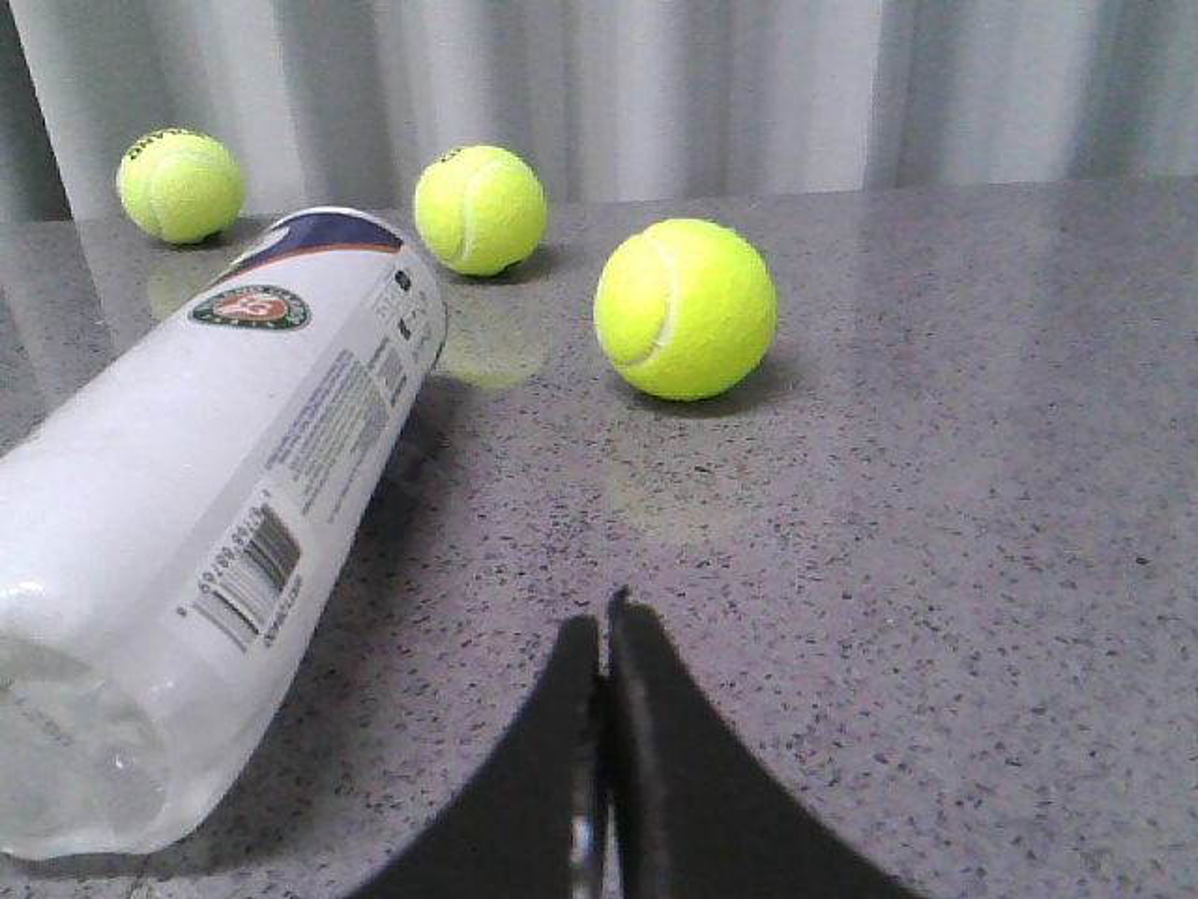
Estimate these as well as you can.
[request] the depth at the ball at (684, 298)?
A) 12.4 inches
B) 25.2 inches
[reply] A
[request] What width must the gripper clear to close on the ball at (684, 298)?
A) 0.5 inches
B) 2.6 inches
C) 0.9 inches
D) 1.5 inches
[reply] B
